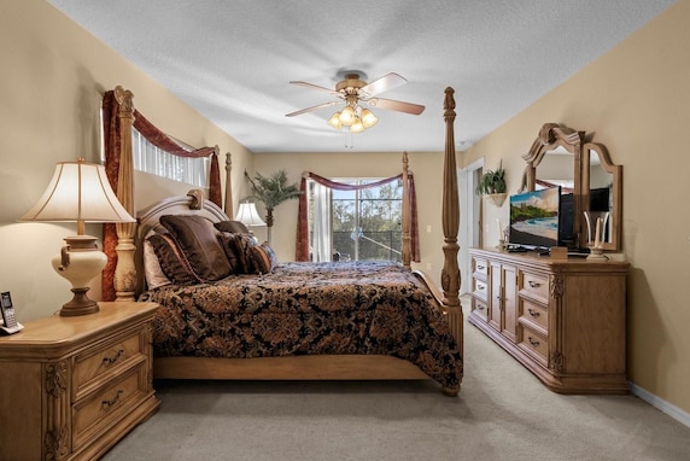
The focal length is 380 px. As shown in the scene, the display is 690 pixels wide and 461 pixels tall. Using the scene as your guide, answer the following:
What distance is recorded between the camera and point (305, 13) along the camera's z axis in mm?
2351

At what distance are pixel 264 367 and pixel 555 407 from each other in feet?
6.23

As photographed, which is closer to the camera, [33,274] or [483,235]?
[33,274]

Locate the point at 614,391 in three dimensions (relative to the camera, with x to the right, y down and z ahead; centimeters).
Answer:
(182, 109, 253)

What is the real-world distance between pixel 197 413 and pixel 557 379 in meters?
2.40

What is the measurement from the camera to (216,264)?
9.94ft

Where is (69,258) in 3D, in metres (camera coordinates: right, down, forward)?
(-1.40, 0.15, 1.94)

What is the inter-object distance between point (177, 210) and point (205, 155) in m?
1.00

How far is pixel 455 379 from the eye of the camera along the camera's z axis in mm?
2483

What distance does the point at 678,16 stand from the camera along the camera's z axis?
7.43ft

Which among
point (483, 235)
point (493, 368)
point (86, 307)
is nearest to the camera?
point (86, 307)

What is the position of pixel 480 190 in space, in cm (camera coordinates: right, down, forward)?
(190, -56, 533)

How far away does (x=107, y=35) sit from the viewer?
2628mm

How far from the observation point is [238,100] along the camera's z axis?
3.91m

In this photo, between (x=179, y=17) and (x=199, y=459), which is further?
(x=179, y=17)

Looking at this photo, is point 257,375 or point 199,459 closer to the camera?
point 199,459

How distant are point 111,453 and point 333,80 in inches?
119

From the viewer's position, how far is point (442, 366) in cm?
249

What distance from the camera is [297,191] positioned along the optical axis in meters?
6.45

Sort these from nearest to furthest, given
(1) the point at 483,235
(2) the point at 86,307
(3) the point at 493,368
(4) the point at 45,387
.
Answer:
(4) the point at 45,387, (2) the point at 86,307, (3) the point at 493,368, (1) the point at 483,235

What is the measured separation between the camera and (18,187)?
2.04 meters

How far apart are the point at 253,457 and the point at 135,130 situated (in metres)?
2.70

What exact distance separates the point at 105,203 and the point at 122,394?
105 cm
